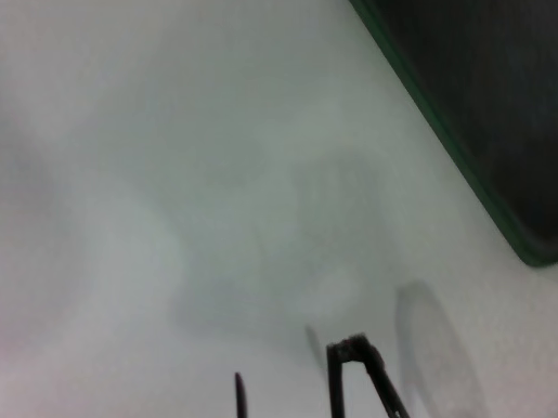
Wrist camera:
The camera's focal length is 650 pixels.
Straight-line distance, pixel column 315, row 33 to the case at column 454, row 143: 73 millimeters.
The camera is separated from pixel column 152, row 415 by 250 millimeters.
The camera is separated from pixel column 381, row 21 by 263 millimeters.
